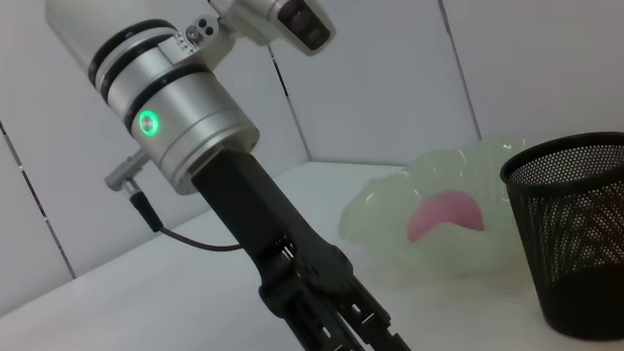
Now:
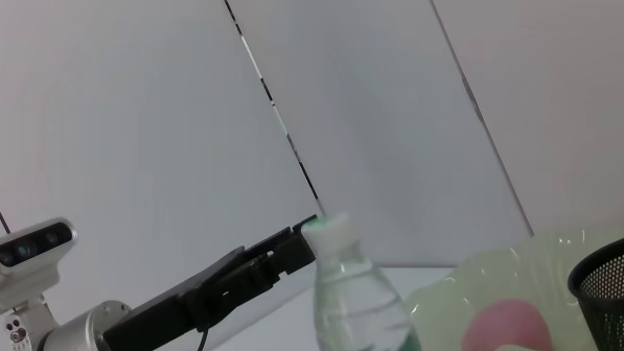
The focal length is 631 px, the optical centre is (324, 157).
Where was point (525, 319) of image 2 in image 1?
[463, 206]
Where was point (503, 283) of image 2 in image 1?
[449, 178]
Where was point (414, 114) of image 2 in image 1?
[387, 20]
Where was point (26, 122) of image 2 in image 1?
out of view
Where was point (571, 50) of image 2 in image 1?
out of view
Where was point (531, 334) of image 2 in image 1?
[467, 219]
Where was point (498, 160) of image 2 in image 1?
[459, 70]
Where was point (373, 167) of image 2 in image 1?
[344, 68]
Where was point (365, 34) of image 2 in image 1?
out of view
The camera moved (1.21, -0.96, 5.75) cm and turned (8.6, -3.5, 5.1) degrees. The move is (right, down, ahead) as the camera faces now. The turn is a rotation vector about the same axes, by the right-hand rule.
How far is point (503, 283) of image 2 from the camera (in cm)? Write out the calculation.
Same point in image 1: (449, 178)
Lens distortion: small
Corrected for the turn = (449, 178) rotated by (-8.6, 3.5, -5.1) degrees = (498, 262)
Disparity in y = 262 - 283 = -21 px
Pixels from centre = 262 - 157 = 105 px
Depth = (focal length · move down - pixels from centre · move ahead) / disparity = (631 · (-0.96) - 105 · 5.75) / (-21) = (-605.76 - 603.75) / (-21) = -1209.51 / (-21) = 57.6 cm
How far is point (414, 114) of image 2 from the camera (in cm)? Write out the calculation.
Same point in image 1: (387, 20)
Lens distortion: small
Corrected for the turn = (387, 20) rotated by (-8.6, 3.5, -5.1) degrees = (416, 109)
Disparity in y = 109 - 114 = -5 px, too small to triangulate
Depth by eye ≈ 72.3 cm
